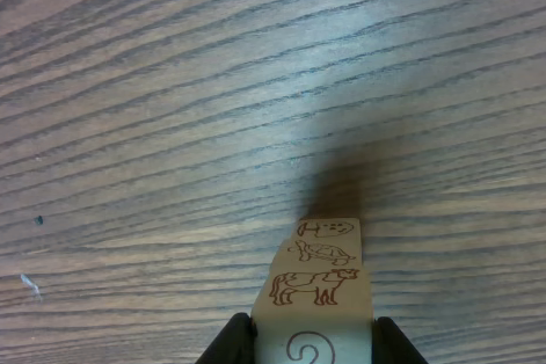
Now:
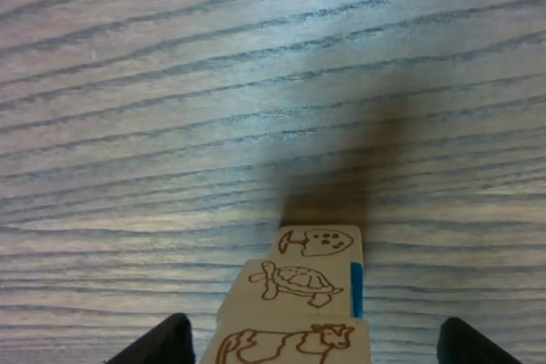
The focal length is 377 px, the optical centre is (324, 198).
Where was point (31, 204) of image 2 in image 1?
[103, 228]
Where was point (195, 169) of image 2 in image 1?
[226, 191]
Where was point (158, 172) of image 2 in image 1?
[198, 195]
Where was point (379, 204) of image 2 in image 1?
[367, 207]
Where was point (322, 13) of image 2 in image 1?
[312, 70]
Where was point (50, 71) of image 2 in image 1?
[117, 127]
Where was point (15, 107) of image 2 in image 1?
[91, 155]
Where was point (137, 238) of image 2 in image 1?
[183, 248]
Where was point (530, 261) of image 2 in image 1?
[490, 243]
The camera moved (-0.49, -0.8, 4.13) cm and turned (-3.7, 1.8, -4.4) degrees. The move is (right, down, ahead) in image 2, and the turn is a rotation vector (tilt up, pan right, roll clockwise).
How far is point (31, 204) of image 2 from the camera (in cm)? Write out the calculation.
In image 1: (103, 228)
Lens distortion: small
With the camera's turn undone = (103, 228) rotated by (3.7, -1.8, 4.4) degrees = (86, 186)
Shift in x = 86 - 31 = 55 px
Pixels from centre = 86 - 324 = -238 px
Depth = (focal length · move right - pixels from centre · move ahead) / shift = (377 · (-0.49) - (-238) · 4.13) / 55 = (-184.73 - (-982.94)) / 55 = 798.21 / 55 = 14.5 cm
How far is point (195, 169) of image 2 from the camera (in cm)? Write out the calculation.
In image 1: (226, 191)
Lens distortion: small
With the camera's turn undone = (226, 191) rotated by (3.7, -1.8, 4.4) degrees = (215, 158)
Shift in x = 215 - 195 = 20 px
Pixels from centre = 215 - 324 = -109 px
Depth = (focal length · move right - pixels from centre · move ahead) / shift = (377 · (-0.49) - (-109) · 4.13) / 20 = (-184.73 - (-450.17)) / 20 = 265.44 / 20 = 13.3 cm
